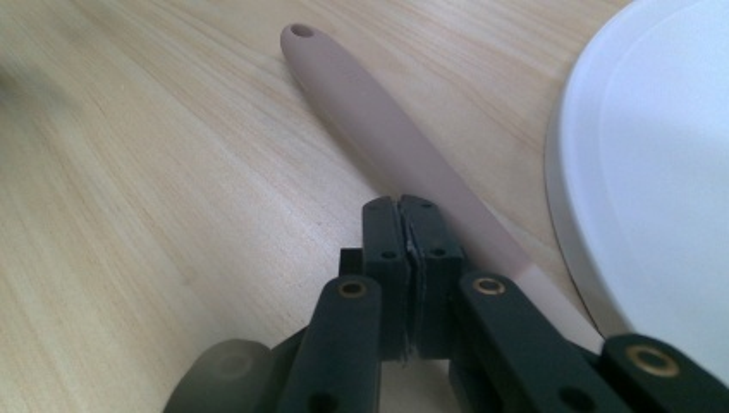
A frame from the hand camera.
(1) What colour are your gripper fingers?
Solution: Black
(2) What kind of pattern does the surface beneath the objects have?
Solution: Wood grain
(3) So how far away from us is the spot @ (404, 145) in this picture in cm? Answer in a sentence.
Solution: I'd say 10.3cm.
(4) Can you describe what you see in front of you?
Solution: I see a light wood-grain surface with a pinkish-brown utensil handle lying diagonally across it, with a hole at its far end. A round white object is on the right, and my dark gripper fingers are in the foreground, partly covering the utensil.
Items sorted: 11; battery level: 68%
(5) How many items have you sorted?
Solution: 11 items
